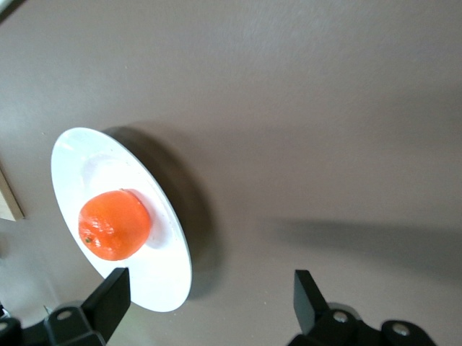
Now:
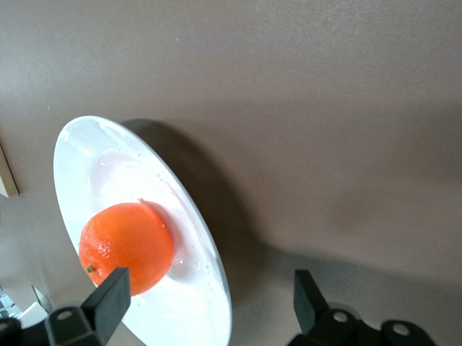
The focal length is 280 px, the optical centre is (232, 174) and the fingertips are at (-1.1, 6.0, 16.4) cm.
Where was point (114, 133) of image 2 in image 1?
[97, 139]
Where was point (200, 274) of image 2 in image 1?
[170, 242]
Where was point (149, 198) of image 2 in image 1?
[128, 186]
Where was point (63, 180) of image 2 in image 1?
[60, 179]
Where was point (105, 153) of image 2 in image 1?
[92, 155]
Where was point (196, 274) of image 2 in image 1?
[168, 242]
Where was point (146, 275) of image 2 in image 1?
[130, 242]
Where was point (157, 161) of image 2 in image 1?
[131, 157]
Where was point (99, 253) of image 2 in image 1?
[93, 228]
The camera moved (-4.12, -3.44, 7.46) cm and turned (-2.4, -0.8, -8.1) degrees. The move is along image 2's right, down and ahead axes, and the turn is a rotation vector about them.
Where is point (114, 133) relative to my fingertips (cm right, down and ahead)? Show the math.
Match in image 1: (97, 139)
Lens distortion: small
With the camera's turn undone = (97, 139) rotated by (2.4, 0.8, 8.1) degrees = (108, 109)
Disparity in y = 109 - 133 = -24 px
Pixels from centre = 109 - 174 = -65 px
Depth = (focal length * move down - pixels from centre * move ahead) / disparity = (280 * (-3.44) - (-65) * 7.46) / (-24) = (-963.2 - (-484.9)) / (-24) = -478.3 / (-24) = 19.9 cm
Right of the camera = (x - centre x) * depth / focal length = (114 - 232) * 19.9 / 280 = -8.4 cm
Down from the camera = (y - centre y) * depth / focal length = (133 - 174) * 19.9 / 280 = -2.9 cm
Offset = (right, down, depth) - fingertips = (-8.4, -2.9, 19.9) - (-1.1, 6.0, 16.4) = (-7.3, -8.9, 3.5) cm
Would the fingertips close on that exact spot? no
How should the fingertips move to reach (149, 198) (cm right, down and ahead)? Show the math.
Match in image 1: (128, 186)
Lens distortion: small
With the camera's turn undone = (128, 186) rotated by (2.4, 0.8, 8.1) degrees = (133, 160)
Disparity in y = 160 - 198 = -38 px
Pixels from centre = 160 - 174 = -14 px
Depth = (focal length * move down - pixels from centre * move ahead) / disparity = (280 * (-3.44) - (-14) * 7.46) / (-38) = (-963.2 - (-104.44)) / (-38) = -858.76 / (-38) = 22.6 cm
Right of the camera = (x - centre x) * depth / focal length = (149 - 232) * 22.6 / 280 = -6.7 cm
Down from the camera = (y - centre y) * depth / focal length = (198 - 174) * 22.6 / 280 = 1.9 cm
Offset = (right, down, depth) - fingertips = (-6.7, 1.9, 22.6) - (-1.1, 6.0, 16.4) = (-5.6, -4.1, 6.2) cm
Would the fingertips close on that exact spot? no
